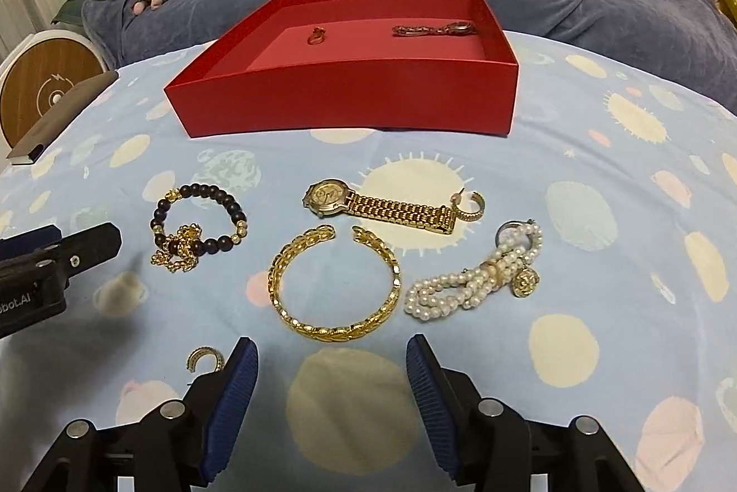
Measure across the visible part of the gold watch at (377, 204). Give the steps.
Physical size ≈ 8.0 cm
Opposite edges: (304, 195), (456, 215)
Size in the image = sqrt((456 - 304)^2 + (215 - 195)^2) = 153 px
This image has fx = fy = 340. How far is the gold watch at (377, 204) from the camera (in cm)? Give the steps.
Depth = focal length * physical size / size in the image = 340 * 8.0 / 153 = 17.8 cm
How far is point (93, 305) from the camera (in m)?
0.172
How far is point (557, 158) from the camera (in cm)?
17.1
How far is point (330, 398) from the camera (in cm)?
12.4
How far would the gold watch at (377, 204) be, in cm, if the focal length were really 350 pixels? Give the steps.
Depth = focal length * physical size / size in the image = 350 * 8.0 / 153 = 18.3 cm
